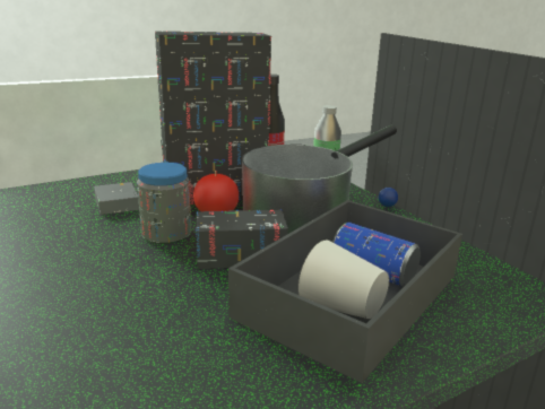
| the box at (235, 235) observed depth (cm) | 79.1 |
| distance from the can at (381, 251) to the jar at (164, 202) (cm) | 35.1 |
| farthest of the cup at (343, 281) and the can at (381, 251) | can |
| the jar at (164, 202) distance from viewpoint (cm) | 84.7 |
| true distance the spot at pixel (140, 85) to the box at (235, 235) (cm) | 74.5 |
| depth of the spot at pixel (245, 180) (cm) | 91.8 |
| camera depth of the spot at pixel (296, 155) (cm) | 104.2 |
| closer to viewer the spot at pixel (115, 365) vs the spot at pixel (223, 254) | spot at pixel (115, 365) |
